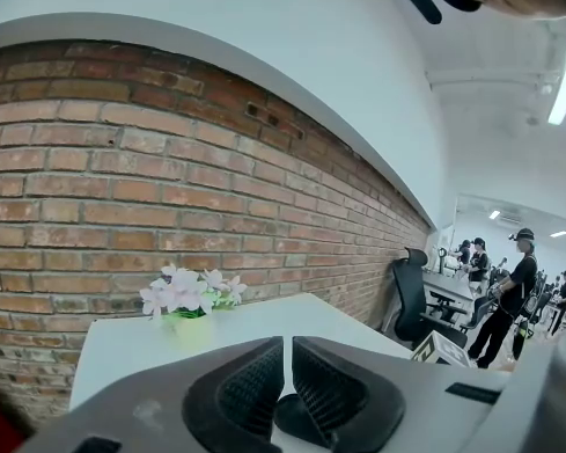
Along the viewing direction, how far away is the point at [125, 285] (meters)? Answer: Approximately 0.339 meters.
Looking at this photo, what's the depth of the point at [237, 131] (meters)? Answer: Approximately 0.474 meters.
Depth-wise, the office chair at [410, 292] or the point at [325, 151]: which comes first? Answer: The point at [325, 151].
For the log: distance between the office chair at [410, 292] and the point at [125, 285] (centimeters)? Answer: Approximately 177.0 centimeters.
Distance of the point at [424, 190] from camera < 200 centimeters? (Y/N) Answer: Y.
